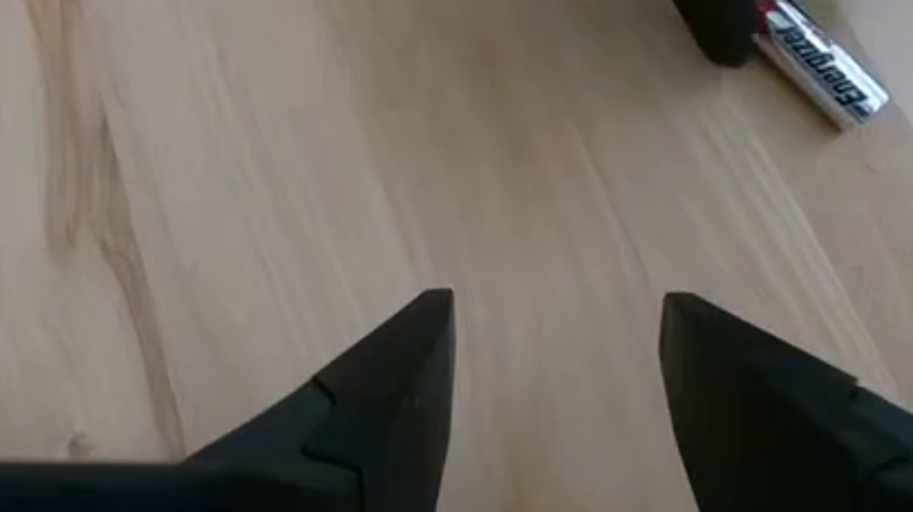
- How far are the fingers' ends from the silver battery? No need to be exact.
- 0.11 m
